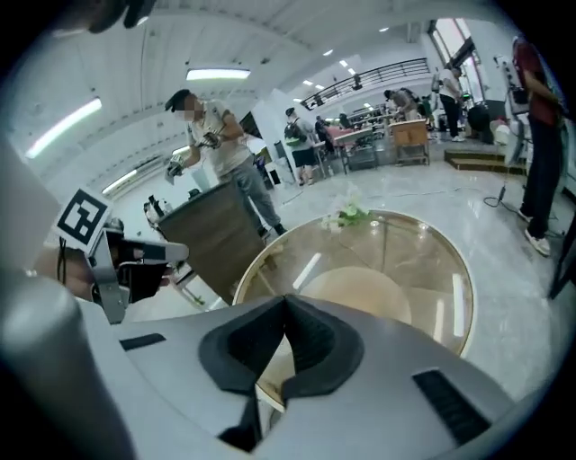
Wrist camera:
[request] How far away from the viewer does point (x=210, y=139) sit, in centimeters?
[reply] Approximately 72.7 centimeters.
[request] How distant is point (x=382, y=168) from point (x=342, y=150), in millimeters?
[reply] My estimate is 897 millimeters.
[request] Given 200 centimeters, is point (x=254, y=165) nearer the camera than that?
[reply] Yes
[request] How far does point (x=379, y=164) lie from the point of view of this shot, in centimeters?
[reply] The camera is 231.8 centimeters from point (x=379, y=164).
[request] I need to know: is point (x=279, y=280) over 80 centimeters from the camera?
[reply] No
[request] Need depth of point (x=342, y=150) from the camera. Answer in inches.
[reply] Around 99.9 inches.
